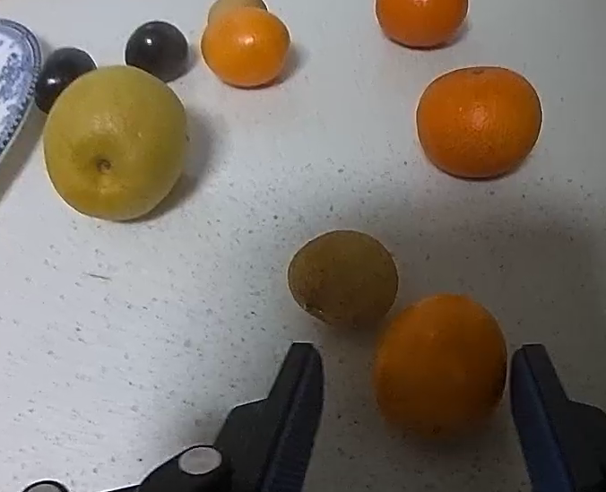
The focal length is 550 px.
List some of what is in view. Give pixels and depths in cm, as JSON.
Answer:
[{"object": "small orange", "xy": [246, 45], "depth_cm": 20.5}, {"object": "little tan fruit", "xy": [237, 3], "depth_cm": 22.5}, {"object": "yellow pear", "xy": [116, 142], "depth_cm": 15.4}, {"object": "brown kiwi", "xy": [342, 278], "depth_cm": 13.7}]

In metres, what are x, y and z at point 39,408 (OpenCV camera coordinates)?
(-0.078, 0.046, 0.142)

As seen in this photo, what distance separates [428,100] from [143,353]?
0.117 meters

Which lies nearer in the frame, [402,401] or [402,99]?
[402,401]

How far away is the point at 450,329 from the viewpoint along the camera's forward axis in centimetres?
11.7

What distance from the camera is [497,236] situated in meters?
0.166

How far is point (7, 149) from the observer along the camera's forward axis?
21.2cm

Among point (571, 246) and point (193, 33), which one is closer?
point (571, 246)

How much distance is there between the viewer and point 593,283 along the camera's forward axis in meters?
0.151

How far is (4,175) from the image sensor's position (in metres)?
0.203

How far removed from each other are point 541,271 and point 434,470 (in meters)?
0.070

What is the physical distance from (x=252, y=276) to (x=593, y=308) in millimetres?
102

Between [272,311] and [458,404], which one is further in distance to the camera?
[272,311]

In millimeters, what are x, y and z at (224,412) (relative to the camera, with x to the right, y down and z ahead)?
(-22, 43, 139)

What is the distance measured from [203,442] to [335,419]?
0.113ft

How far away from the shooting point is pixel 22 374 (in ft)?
0.489

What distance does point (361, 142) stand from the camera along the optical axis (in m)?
0.197

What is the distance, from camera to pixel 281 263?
167 mm
